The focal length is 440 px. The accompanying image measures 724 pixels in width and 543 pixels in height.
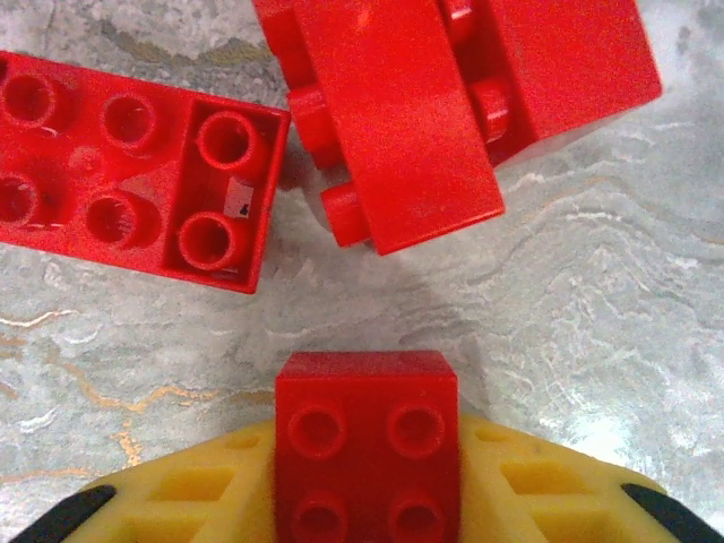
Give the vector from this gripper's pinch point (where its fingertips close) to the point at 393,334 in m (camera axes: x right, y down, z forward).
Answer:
(0.005, -0.022, 0.001)

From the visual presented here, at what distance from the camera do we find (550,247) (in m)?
0.093

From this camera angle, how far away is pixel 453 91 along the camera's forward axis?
6.1cm

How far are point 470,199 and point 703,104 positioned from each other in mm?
68

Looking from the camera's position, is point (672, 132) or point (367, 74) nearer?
point (367, 74)

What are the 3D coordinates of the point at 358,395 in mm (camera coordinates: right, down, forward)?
(-1, 21, 76)

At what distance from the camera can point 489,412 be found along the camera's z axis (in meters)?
0.095

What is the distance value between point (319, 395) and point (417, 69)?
5.4 centimetres

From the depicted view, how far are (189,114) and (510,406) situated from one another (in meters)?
0.085

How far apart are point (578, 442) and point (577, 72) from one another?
7.5 centimetres

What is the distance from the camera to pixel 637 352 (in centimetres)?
9.4

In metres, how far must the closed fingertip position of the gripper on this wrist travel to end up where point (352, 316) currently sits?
0.026

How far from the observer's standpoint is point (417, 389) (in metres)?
0.076

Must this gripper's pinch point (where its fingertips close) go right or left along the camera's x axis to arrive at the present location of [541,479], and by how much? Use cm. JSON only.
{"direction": "right", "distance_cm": 2.8}

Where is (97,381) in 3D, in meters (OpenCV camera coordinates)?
(-0.057, 0.024, 0.094)

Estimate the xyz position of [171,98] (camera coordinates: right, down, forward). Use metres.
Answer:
(-0.032, -0.029, 0.072)

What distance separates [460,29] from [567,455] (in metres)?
0.068

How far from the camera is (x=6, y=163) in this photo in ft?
0.240

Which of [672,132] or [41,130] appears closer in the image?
[41,130]

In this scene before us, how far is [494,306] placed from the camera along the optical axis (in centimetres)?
9.4

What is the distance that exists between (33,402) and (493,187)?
0.103 meters

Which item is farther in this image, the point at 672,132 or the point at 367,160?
the point at 672,132

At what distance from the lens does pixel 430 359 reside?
0.087 meters

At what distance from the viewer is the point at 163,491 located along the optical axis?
6.7 cm
